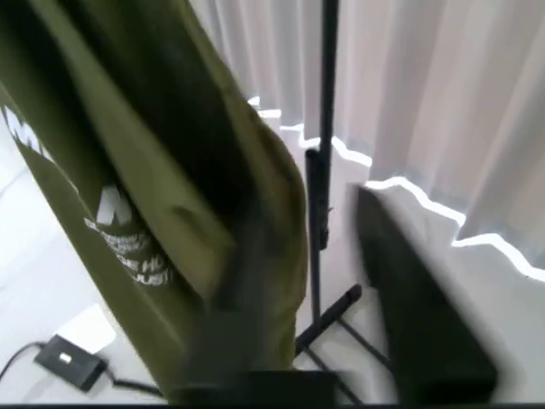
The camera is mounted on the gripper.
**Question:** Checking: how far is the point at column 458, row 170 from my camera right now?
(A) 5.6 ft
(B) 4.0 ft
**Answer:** B

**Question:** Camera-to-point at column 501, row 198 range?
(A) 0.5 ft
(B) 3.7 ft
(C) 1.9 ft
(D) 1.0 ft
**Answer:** B

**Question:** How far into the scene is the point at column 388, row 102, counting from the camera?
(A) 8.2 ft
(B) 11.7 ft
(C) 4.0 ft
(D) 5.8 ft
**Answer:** C

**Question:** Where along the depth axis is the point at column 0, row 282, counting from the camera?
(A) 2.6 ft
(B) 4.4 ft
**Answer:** B

